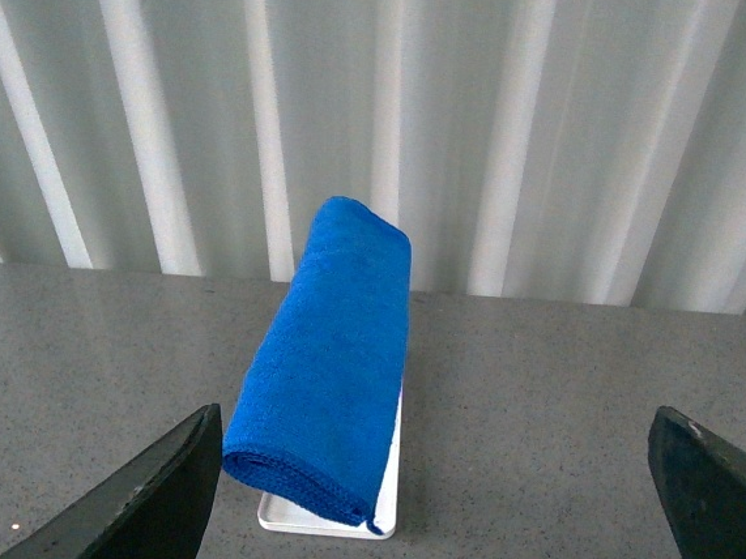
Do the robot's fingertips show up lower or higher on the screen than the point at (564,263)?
lower
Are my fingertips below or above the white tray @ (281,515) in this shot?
above
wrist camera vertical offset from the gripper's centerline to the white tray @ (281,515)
down 26.2 centimetres
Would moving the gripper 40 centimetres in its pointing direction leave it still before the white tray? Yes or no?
no
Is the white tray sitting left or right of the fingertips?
left
